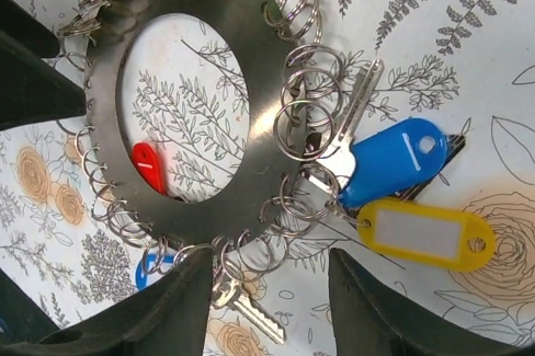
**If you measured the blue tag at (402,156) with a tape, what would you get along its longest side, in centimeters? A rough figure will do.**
I'd put the blue tag at (402,156) at 4 centimeters.

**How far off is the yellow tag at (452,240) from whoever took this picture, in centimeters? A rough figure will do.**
That's 15 centimeters.

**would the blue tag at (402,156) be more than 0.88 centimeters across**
yes

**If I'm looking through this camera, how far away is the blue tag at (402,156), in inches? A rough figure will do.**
Close to 6 inches.

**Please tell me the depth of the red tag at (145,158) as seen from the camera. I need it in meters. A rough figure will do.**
0.23 meters or so.

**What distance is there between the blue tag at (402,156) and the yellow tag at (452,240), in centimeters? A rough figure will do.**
Close to 3 centimeters.

